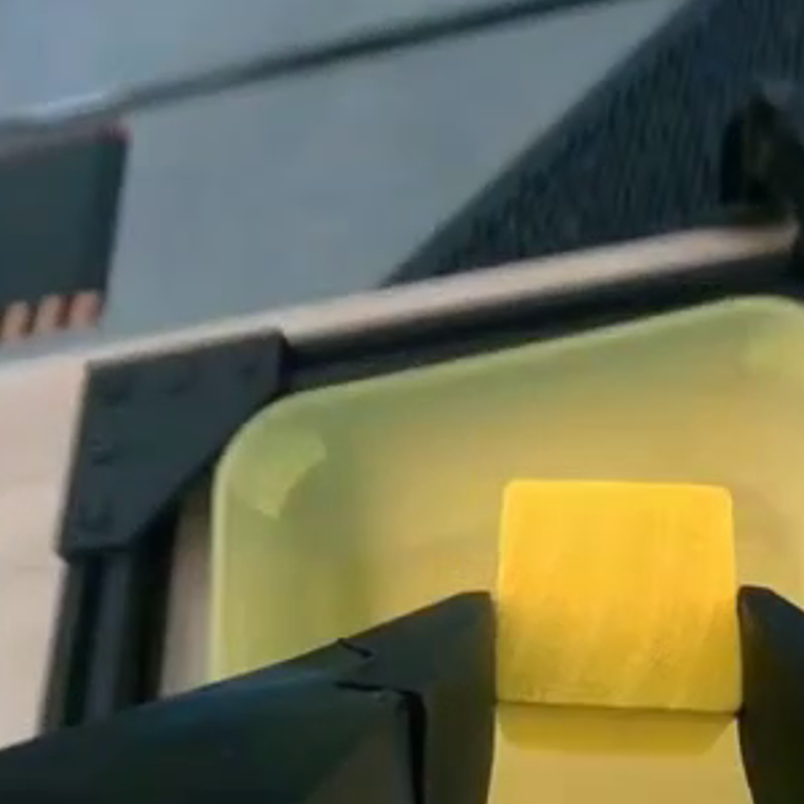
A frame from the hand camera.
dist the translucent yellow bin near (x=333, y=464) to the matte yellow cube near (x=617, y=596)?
Roughly 10.7 centimetres
